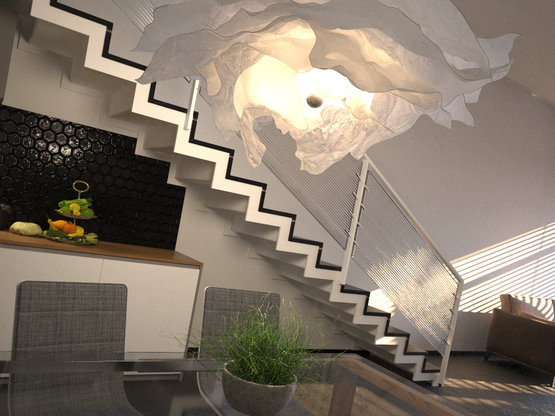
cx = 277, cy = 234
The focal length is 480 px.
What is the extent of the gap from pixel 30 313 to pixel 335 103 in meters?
1.29

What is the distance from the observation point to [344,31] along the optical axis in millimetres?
1233

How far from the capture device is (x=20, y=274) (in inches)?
113

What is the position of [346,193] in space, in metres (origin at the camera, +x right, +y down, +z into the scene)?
(0.52, -0.32, 3.67)

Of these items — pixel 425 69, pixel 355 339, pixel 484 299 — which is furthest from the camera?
pixel 484 299

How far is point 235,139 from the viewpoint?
417cm

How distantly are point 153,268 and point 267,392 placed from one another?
2082mm

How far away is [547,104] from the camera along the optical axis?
259 inches

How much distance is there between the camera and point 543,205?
6.84 meters

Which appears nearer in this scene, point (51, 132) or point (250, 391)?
point (250, 391)

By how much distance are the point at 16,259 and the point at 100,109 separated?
51.6 inches

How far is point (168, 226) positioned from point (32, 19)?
1.71 m

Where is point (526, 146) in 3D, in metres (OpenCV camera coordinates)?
(3.33, -1.18, 6.43)

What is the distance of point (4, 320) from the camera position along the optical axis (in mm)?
2847

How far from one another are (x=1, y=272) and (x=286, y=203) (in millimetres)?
2473

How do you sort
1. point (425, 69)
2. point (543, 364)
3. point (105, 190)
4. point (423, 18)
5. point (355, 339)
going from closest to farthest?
point (423, 18) → point (425, 69) → point (105, 190) → point (355, 339) → point (543, 364)

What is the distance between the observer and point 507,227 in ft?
21.1

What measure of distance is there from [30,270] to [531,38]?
4694mm

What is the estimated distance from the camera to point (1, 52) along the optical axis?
114 inches

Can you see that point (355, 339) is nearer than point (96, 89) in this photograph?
No

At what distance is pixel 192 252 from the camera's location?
4.09 m

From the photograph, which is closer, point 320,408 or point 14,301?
point 320,408

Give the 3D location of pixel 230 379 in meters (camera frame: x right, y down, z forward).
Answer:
(-0.14, 0.43, 1.43)
